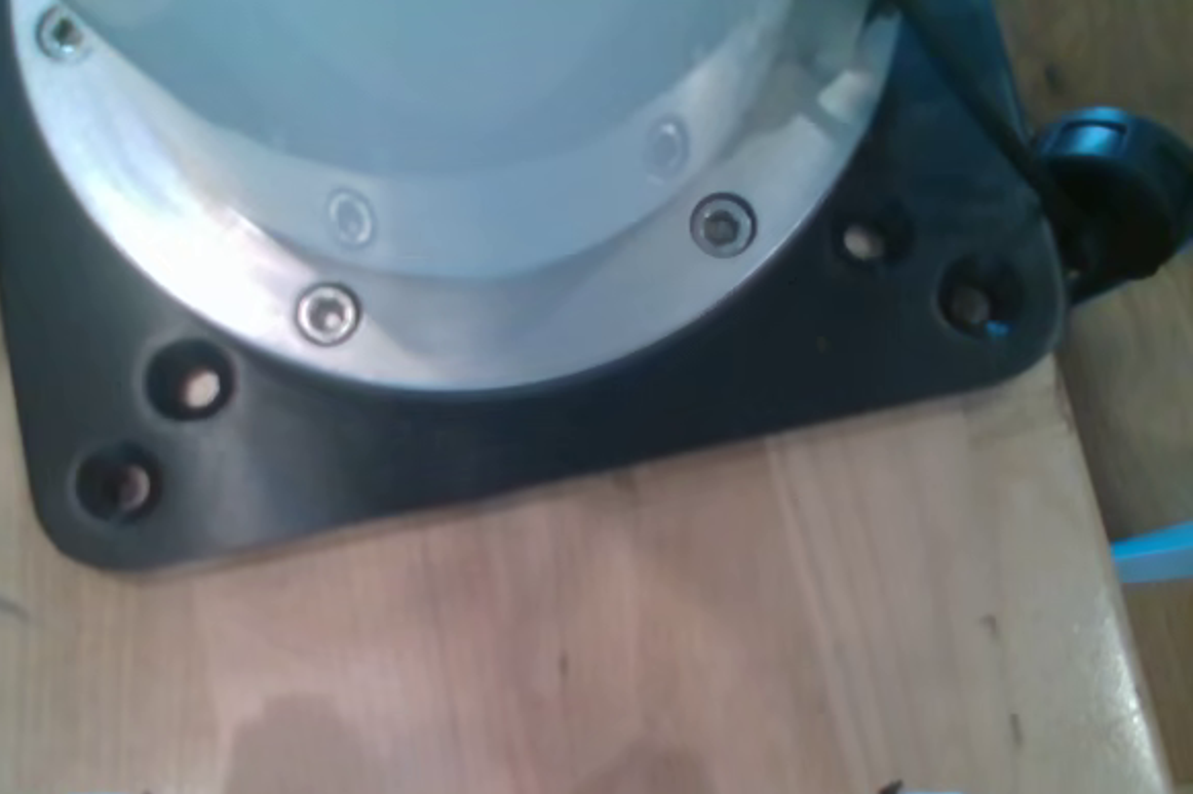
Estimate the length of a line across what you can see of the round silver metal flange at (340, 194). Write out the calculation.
True size: about 9.6 cm
Edges: (70, 186), (811, 209)
Apparent size = sqrt((811 - 70)^2 + (209 - 186)^2) = 741 px
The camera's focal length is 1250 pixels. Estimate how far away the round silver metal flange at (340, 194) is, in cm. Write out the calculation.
Depth = focal length * true size / apparent size = 1250 * 9.6 / 741 = 16.2 cm
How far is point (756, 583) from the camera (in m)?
0.172
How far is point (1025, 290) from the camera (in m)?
0.168
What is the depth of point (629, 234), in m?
0.133
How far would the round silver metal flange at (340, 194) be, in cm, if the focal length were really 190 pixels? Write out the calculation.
Depth = focal length * true size / apparent size = 190 * 9.6 / 741 = 2.5 cm
